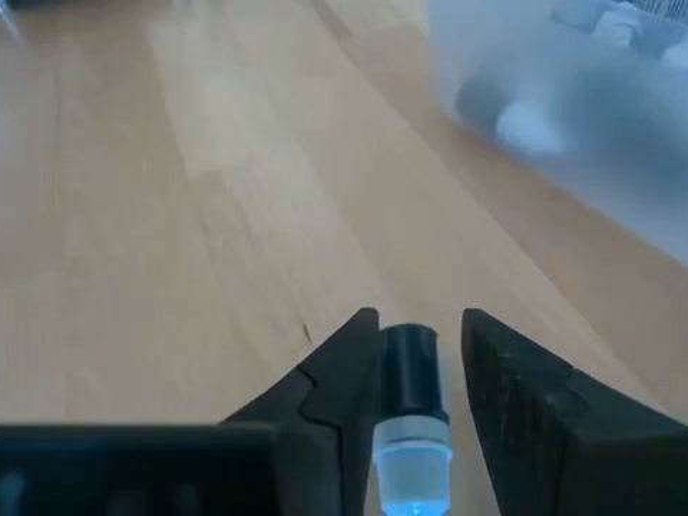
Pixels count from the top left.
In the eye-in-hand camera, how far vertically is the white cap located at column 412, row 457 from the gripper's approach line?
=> 1.0 centimetres down
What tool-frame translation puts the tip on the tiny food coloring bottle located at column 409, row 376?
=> 0.5 centimetres to the left, 0.1 centimetres down, 1.5 centimetres back
